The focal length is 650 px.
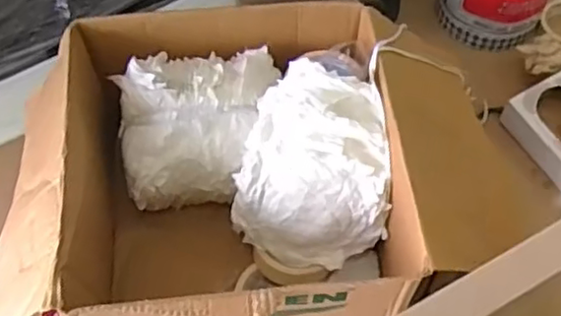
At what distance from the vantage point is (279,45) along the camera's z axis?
81.7 cm

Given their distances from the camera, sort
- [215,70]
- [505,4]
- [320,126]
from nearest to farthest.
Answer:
[320,126] < [215,70] < [505,4]

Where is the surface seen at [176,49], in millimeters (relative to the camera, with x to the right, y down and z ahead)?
(-123, -129, 784)

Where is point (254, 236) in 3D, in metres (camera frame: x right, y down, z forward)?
(-0.030, 0.091, 0.759)

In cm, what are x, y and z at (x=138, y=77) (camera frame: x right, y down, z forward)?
(-16.0, -9.1, 74.8)

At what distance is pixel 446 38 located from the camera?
99.0 cm

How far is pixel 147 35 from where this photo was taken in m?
0.779

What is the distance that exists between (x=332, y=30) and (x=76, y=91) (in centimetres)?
30.9

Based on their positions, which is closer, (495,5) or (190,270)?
(190,270)

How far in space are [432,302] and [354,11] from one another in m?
0.539

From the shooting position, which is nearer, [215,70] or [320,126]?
[320,126]

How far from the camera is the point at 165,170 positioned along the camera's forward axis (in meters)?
0.747

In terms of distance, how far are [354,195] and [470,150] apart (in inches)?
5.68

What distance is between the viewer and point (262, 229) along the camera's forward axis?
0.750m

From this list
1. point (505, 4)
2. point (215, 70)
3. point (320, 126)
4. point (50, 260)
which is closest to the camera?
point (50, 260)

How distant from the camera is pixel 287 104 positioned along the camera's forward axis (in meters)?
0.720

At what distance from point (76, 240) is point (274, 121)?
23.8 centimetres

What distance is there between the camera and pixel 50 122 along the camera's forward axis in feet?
2.469

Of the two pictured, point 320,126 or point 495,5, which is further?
point 495,5

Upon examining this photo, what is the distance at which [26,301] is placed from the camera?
0.637m

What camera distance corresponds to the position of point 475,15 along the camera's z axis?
3.107 ft

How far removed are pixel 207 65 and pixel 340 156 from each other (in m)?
0.203

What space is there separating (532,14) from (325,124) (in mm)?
429
